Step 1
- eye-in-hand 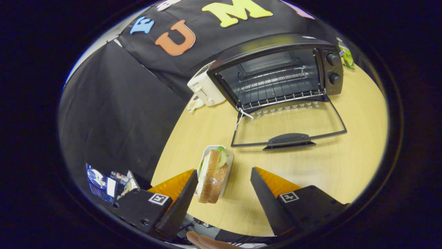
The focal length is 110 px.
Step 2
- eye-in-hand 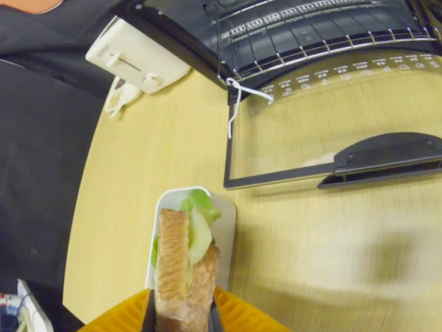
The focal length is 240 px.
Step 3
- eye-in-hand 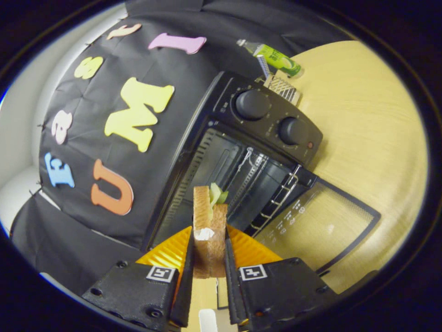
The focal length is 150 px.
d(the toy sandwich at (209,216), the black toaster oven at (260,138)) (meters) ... 0.110
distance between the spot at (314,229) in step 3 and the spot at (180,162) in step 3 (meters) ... 0.212
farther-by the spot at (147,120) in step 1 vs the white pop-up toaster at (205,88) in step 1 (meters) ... 0.315
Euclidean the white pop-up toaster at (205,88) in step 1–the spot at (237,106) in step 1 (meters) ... 0.157
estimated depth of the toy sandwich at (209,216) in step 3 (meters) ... 0.124
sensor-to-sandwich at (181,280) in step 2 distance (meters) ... 0.104
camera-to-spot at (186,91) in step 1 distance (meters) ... 0.840
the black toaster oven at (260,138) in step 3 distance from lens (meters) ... 0.163
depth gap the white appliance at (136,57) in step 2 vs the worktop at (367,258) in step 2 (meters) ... 0.161
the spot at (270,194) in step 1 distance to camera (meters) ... 0.073
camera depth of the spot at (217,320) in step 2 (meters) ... 0.089
